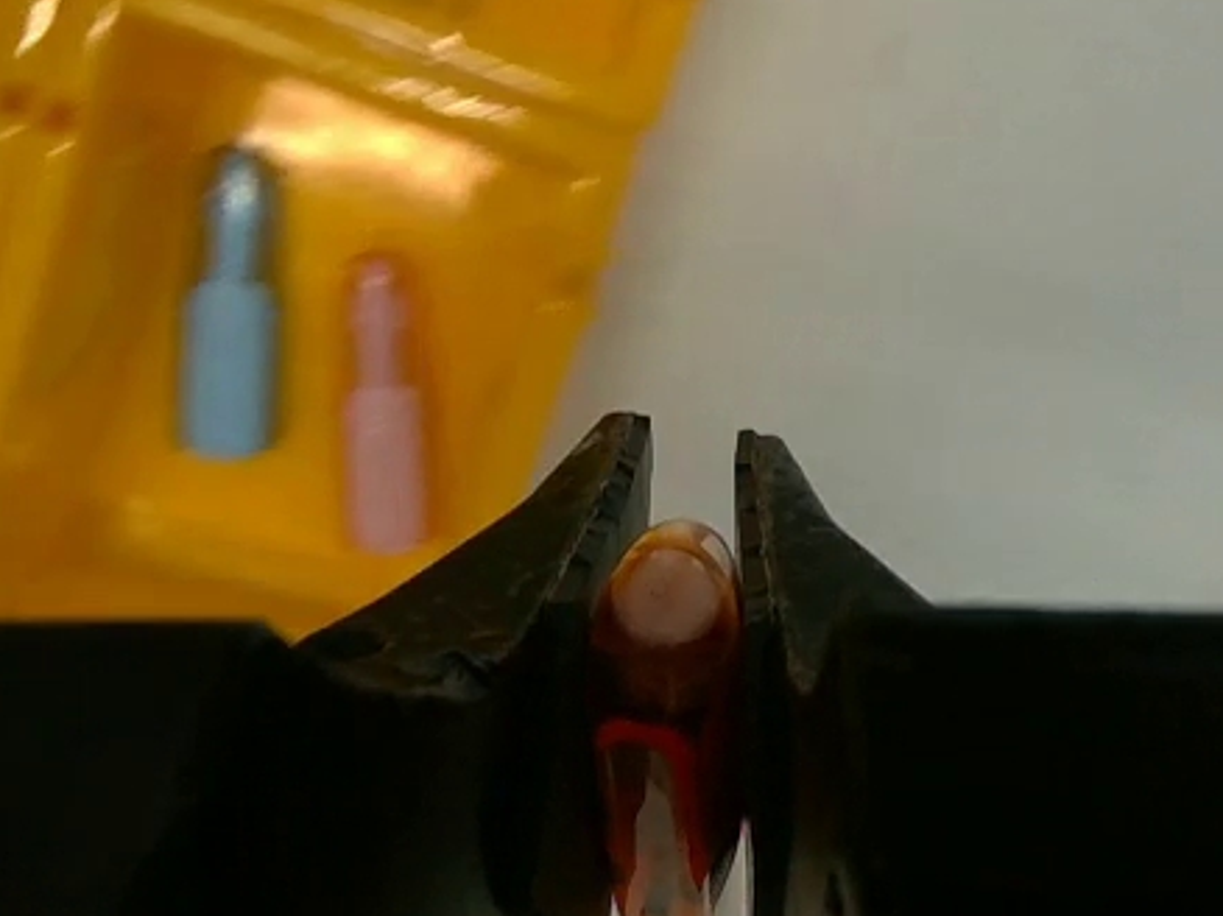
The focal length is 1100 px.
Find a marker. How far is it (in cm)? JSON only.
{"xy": [383, 414], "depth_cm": 30.3}
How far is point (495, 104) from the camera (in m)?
0.239
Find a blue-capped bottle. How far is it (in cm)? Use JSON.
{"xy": [221, 414], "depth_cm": 29.4}
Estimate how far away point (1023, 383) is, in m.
0.355
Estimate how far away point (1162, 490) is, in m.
0.369
